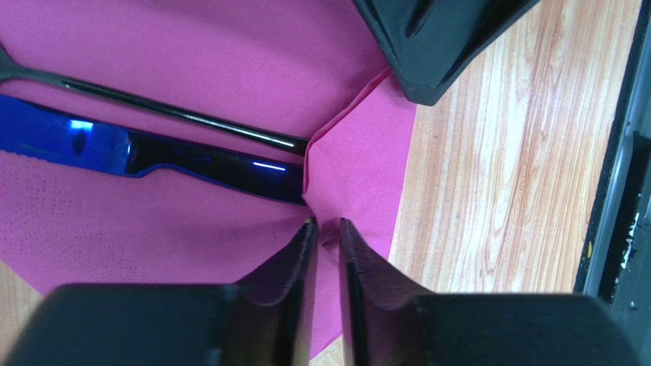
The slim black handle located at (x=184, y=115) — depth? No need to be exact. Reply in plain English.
The z-distance from the camera to the slim black handle located at (x=184, y=115) is 13 cm.
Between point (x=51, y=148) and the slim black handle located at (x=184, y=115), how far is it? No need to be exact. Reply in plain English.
The Euclidean distance from the slim black handle located at (x=184, y=115) to point (x=51, y=148) measures 5 cm.
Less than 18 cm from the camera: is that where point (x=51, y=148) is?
yep
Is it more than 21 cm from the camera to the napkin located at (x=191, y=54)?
nope
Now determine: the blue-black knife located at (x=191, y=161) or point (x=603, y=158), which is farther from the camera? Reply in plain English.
Of the blue-black knife located at (x=191, y=161) and point (x=603, y=158), the camera is farther from point (x=603, y=158).
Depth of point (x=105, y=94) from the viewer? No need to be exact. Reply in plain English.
The z-distance from the camera to point (x=105, y=94) is 12 cm.
